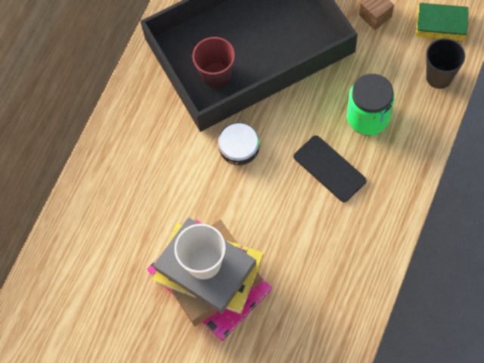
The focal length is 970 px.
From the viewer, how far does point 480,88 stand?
9.192 ft

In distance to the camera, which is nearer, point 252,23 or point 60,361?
point 60,361

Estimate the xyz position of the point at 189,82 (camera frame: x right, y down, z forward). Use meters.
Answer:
(-0.113, -0.211, 2.086)

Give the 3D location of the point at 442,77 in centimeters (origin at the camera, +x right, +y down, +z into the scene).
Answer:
(40.9, -21.3, 199.2)

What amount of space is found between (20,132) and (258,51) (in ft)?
2.040

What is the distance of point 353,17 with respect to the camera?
2.130 m

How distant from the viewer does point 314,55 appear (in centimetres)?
201.4

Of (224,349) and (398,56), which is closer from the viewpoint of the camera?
(224,349)

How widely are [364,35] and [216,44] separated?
0.327m

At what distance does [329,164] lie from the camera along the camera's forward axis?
6.543ft

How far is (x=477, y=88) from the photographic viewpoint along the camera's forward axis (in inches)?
110.29

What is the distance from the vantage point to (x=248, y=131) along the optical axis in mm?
2001

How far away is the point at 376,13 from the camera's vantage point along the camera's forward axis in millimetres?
2073

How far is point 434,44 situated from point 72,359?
961mm

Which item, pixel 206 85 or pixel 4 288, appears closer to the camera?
pixel 4 288

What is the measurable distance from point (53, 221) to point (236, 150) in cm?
40.0

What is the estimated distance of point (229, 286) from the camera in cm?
180.0

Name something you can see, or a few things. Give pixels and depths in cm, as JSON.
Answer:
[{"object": "jar", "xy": [370, 104], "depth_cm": 191.9}, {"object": "cube", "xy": [376, 12], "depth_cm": 207.4}]
